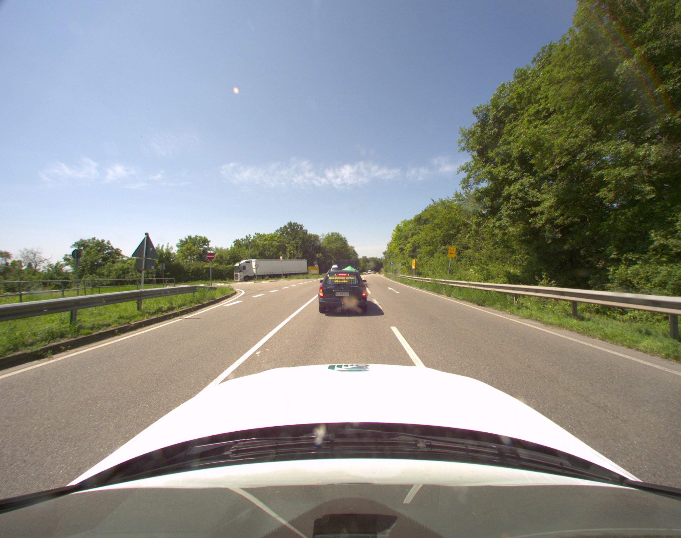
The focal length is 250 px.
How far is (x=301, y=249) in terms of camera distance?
6932cm

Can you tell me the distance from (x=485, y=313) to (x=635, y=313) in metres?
3.65

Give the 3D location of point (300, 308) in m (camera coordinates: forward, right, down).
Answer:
(9.53, -1.69, 1.53)

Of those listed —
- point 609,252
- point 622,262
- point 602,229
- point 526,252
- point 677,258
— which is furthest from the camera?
point 526,252

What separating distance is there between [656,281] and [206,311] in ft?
44.6

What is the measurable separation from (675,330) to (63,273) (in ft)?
243

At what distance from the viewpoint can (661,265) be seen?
241 inches

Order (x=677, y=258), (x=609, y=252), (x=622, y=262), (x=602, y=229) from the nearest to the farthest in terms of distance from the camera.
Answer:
(x=677, y=258) → (x=622, y=262) → (x=609, y=252) → (x=602, y=229)

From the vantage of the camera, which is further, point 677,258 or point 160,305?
point 160,305

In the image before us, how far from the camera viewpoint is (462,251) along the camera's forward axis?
20.3m

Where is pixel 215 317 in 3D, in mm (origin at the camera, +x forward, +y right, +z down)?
(8011, -4083, 1557)

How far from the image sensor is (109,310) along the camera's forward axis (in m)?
7.86

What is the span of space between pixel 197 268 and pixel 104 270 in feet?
47.7

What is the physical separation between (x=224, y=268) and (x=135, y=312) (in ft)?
151

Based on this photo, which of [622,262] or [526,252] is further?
[526,252]

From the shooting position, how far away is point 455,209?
83.3 ft

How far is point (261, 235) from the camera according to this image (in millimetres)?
64413

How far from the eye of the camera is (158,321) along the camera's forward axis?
300 inches

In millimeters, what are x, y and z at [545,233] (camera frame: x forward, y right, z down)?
(10637, 8352, -1391)

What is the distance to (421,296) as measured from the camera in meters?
13.1

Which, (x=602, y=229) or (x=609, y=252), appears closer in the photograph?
(x=609, y=252)

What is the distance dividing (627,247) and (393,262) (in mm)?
47933

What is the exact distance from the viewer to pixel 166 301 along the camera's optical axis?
395 inches
